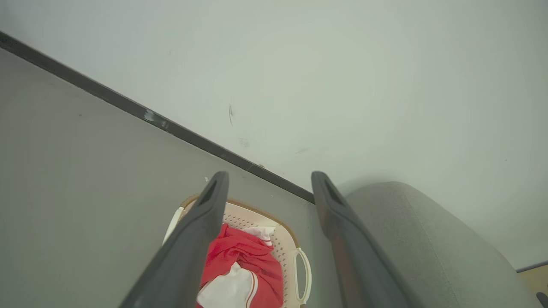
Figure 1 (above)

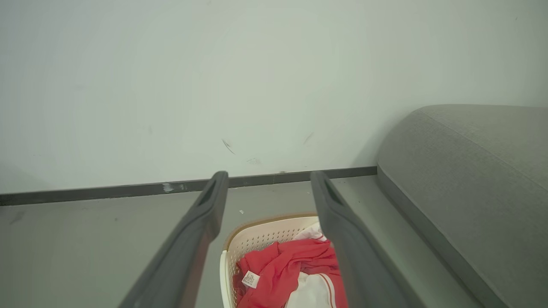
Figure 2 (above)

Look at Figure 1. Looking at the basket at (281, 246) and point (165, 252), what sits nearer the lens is point (165, 252).
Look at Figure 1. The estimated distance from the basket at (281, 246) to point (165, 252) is 49 centimeters.
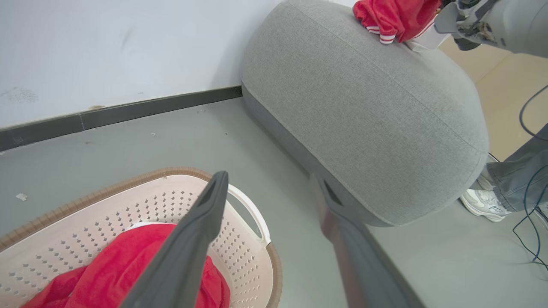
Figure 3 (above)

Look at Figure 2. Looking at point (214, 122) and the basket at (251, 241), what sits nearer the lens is the basket at (251, 241).
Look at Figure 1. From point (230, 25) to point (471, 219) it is 124 centimeters.
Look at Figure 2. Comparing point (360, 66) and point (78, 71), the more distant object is point (360, 66).
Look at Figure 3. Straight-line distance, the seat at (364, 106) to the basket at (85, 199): 43 centimeters.
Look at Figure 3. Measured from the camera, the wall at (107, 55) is 36 centimeters away.
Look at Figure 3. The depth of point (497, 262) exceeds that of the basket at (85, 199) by 51 centimeters.
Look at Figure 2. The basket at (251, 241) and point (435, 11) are 73 centimeters apart.
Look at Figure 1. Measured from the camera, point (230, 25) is 46 centimeters away.
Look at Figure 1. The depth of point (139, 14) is 45 centimeters.
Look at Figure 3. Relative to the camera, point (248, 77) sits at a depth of 56 centimeters.
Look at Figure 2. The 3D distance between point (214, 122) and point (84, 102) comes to 30 centimeters.
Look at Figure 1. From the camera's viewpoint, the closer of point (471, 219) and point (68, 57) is point (68, 57).
